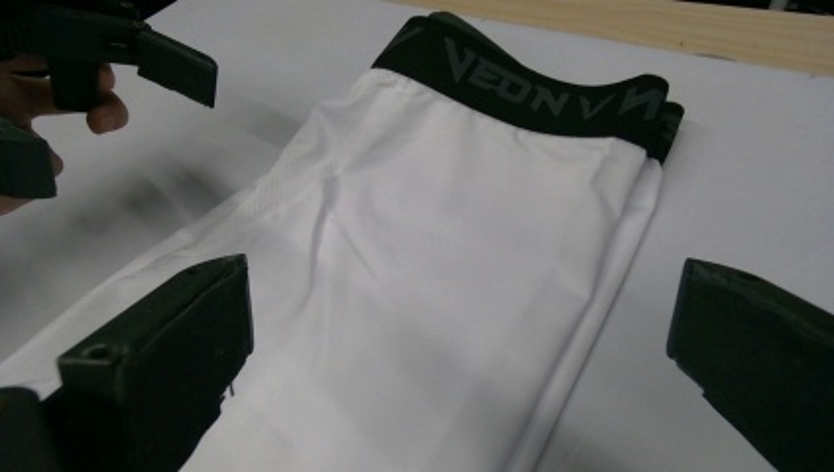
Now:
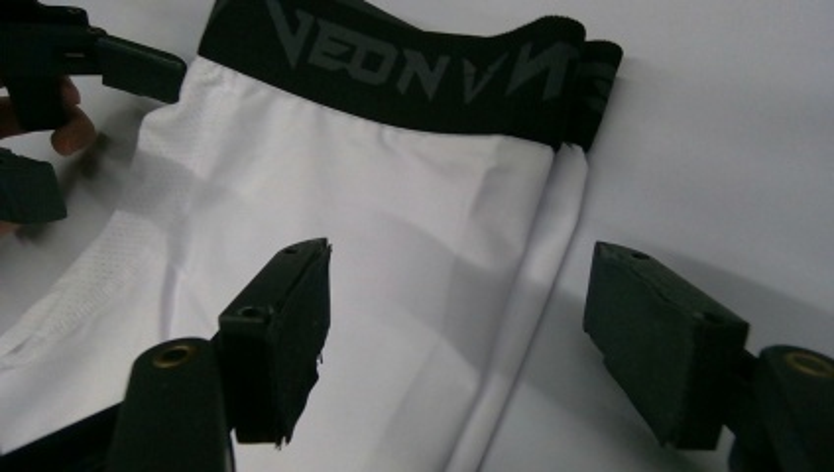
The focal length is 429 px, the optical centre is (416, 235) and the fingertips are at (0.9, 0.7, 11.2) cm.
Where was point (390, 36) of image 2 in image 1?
[527, 76]
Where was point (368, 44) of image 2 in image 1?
[512, 77]
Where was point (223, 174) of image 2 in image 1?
[378, 148]
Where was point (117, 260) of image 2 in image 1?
[276, 198]
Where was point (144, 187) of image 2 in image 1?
[305, 151]
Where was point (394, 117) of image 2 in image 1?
[528, 123]
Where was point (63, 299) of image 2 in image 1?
[230, 218]
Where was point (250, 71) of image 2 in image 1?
[424, 80]
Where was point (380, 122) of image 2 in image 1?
[517, 126]
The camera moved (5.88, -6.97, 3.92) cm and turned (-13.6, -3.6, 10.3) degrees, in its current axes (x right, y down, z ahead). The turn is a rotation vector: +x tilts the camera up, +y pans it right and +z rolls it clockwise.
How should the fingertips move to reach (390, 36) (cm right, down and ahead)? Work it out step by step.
Match in image 1: (527, 76)
Lens distortion: small
With the camera's turn undone = (527, 76) rotated by (13.6, 3.6, -10.3) degrees = (528, -82)
Disparity in x = 528 - 390 = 138 px
Pixels from centre = 528 - 416 = 112 px
Depth = (focal length × move right - pixels from centre × move ahead) / disparity = (429 × 5.88 - 112 × 3.92) / 138 = (2522.52 - 439.04) / 138 = 2083.48 / 138 = 15.1 cm
Right of the camera = (x - centre x) × depth / focal length = (390 - 416) × 15.1 / 429 = -0.9 cm
Down from the camera = (y - centre y) × depth / focal length = (36 - 235) × 15.1 / 429 = -7.0 cm
From the fingertips = (right, down, depth) - fingertips = (-0.9, -7.0, 15.1) - (0.9, 0.7, 11.2) = (-1.8, -7.7, 3.9) cm
Between the fingers? no
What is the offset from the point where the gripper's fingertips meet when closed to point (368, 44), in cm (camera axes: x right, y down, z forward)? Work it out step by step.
Match in image 1: (512, 77)
Lens distortion: small
With the camera's turn undone = (512, 77) rotated by (13.6, 3.6, -10.3) degrees = (511, -76)
Disparity in x = 511 - 368 = 143 px
Pixels from centre = 511 - 416 = 95 px
Depth = (focal length × move right - pixels from centre × move ahead) / disparity = (429 × 5.88 - 95 × 3.92) / 143 = (2522.52 - 372.4) / 143 = 2150.12 / 143 = 15.0 cm
Right of the camera = (x - centre x) × depth / focal length = (368 - 416) × 15.0 / 429 = -1.7 cm
Down from the camera = (y - centre y) × depth / focal length = (44 - 235) × 15.0 / 429 = -6.7 cm
From the fingertips = (right, down, depth) - fingertips = (-1.7, -6.7, 15.0) - (0.9, 0.7, 11.2) = (-2.6, -7.4, 3.8) cm
Between the fingers? no
